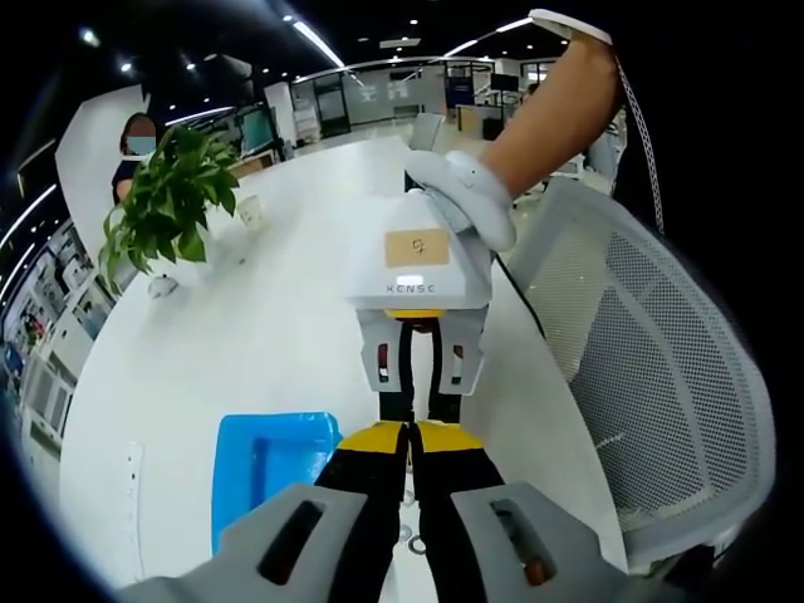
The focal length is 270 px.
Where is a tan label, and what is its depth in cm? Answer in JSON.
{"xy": [408, 248], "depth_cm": 10.3}
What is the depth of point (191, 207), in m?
0.352
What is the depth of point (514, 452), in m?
0.197
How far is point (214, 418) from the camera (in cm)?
24.0
